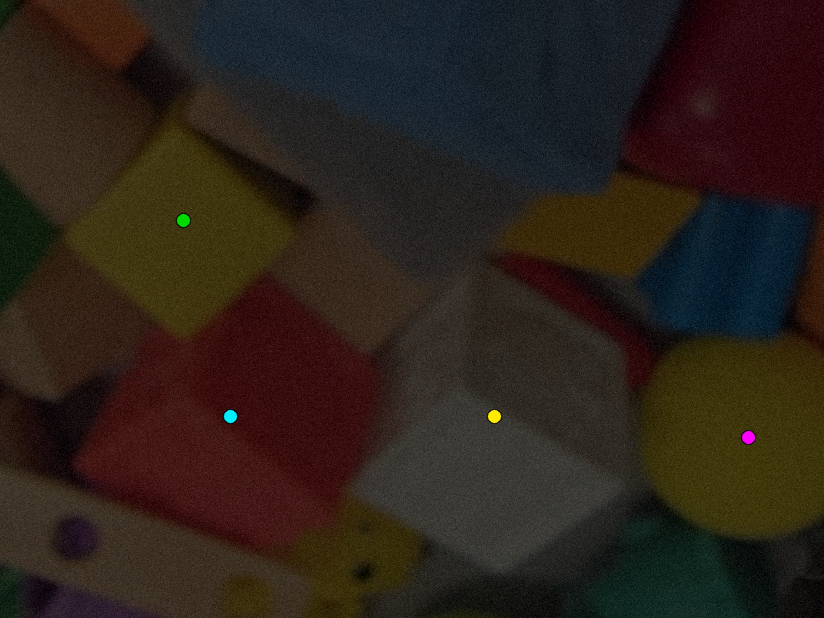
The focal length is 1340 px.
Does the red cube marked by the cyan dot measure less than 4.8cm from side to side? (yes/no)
No
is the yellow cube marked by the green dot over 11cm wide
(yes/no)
No
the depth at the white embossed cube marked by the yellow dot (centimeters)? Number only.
34.7
